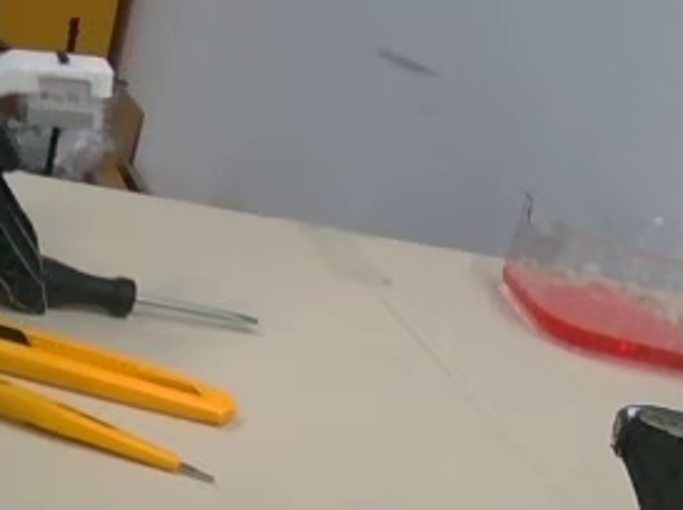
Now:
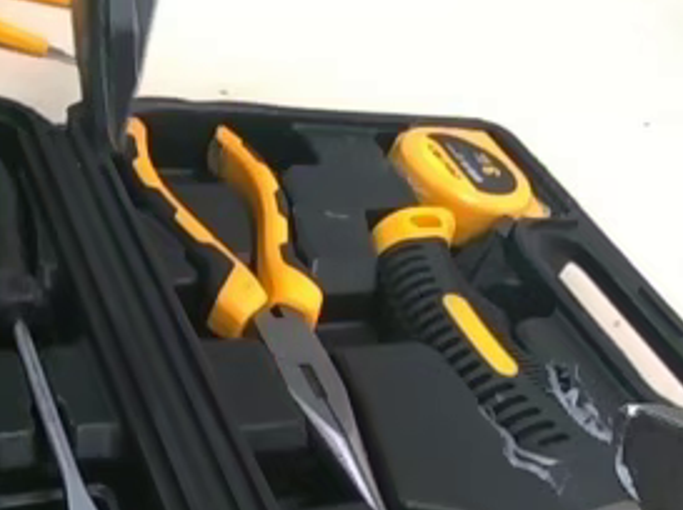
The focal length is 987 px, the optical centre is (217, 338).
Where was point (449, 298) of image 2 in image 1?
out of view
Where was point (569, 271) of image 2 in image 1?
out of view
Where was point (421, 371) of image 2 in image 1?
out of view
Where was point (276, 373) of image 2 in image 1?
out of view
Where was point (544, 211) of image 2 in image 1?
out of view
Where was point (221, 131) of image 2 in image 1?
out of view
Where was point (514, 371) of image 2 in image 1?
out of view
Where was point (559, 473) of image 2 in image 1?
out of view
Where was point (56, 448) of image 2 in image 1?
out of view
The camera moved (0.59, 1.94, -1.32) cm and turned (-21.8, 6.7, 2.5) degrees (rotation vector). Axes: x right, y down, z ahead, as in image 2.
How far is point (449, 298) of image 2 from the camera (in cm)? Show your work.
Match in image 1: out of view, so can't triangulate
Depth by eye ≈ 29.8 cm
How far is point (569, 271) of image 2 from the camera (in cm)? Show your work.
Match in image 1: out of view, so can't triangulate
Depth by eye ≈ 34.9 cm
